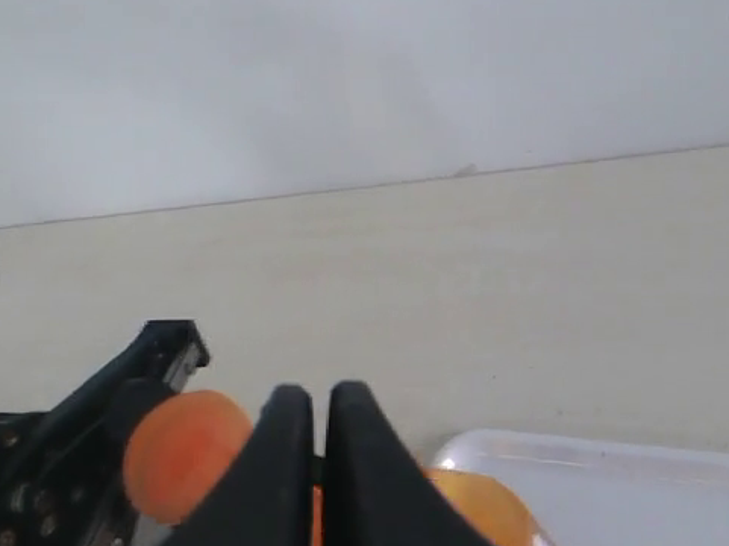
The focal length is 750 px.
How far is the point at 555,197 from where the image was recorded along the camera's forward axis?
58.8 cm

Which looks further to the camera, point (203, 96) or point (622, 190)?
point (203, 96)

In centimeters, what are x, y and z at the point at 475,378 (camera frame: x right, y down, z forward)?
(7.3, 7.0, 50.6)

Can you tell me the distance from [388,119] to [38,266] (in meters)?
0.51

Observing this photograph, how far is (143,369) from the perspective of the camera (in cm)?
26.5

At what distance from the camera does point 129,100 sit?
2.362 feet

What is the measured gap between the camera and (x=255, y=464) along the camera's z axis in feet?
0.30

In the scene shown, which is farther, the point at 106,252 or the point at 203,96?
the point at 106,252

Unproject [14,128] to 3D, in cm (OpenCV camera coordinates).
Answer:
(-39.5, -16.3, 82.2)

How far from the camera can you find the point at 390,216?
2.166 ft

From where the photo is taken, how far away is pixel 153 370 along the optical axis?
26.9 centimetres

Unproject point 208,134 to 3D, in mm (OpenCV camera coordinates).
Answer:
(-153, -136, 720)

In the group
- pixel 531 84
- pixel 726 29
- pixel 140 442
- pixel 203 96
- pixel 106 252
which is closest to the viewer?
pixel 140 442

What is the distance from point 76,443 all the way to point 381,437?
0.16m

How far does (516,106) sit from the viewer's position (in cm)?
57.7

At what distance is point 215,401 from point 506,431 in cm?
32.6

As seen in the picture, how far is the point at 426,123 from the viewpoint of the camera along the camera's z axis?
0.62m

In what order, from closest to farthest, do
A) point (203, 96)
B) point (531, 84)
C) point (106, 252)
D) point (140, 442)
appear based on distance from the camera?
point (140, 442), point (531, 84), point (203, 96), point (106, 252)

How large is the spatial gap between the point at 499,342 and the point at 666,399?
0.11 meters

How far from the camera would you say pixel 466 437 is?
1.545 feet

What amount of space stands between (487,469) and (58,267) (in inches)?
23.90

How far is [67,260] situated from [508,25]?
587mm
